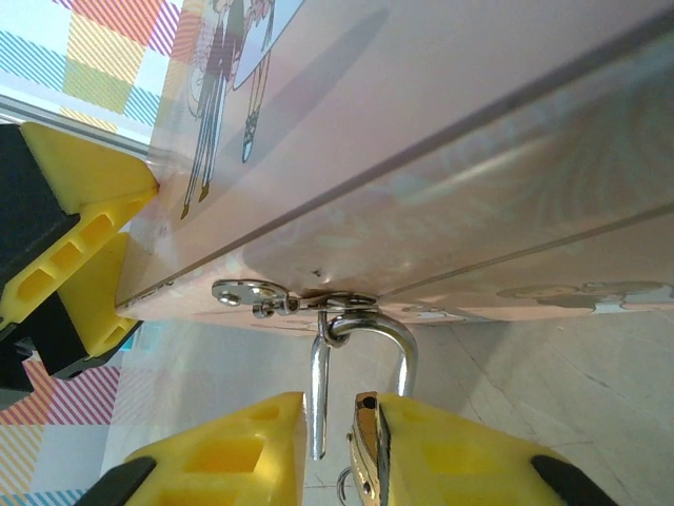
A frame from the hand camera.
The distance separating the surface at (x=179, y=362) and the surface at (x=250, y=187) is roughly 34cm.
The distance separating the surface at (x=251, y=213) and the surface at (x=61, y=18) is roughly 61cm.
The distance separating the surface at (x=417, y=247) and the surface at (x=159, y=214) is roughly 10cm.
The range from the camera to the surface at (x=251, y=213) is 8cm.
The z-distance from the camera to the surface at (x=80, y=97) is 64cm.
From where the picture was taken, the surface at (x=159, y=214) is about 14cm away.
